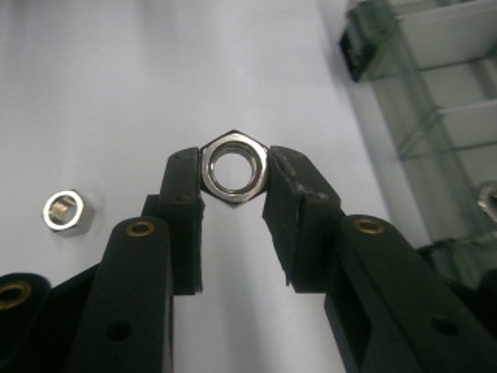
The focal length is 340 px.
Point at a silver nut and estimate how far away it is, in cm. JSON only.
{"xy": [232, 143], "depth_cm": 9.2}
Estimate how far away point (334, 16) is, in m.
0.20
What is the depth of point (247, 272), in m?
0.15
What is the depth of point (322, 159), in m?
0.17
